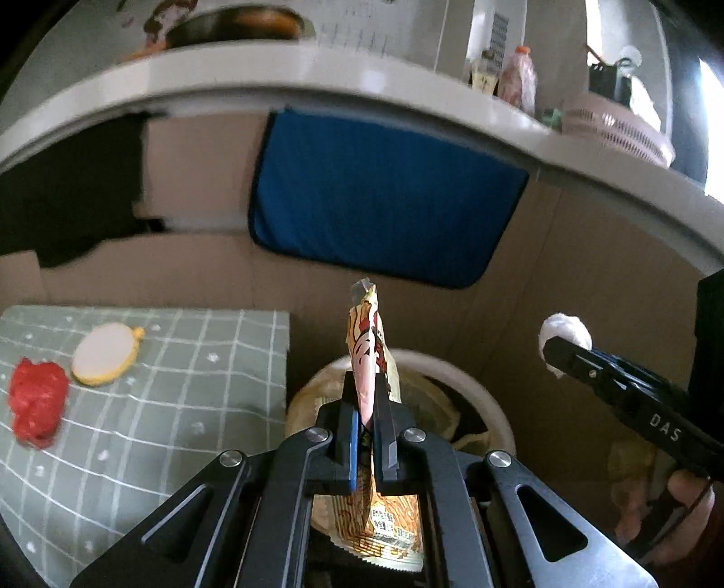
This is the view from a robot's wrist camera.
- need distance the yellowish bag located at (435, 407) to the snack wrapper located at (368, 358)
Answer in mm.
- That's roughly 256 millimetres.
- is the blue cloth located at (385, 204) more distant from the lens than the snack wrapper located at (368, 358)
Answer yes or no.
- Yes
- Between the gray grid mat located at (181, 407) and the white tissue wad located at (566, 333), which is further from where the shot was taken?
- The gray grid mat is farther.
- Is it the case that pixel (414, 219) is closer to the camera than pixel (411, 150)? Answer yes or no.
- No
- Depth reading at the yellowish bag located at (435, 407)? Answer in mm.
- Approximately 318 millimetres.
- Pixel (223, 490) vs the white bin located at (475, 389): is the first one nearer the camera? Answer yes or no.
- Yes
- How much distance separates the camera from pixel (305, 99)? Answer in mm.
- Somewhere near 249 millimetres.
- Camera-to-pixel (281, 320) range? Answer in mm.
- 379 millimetres.
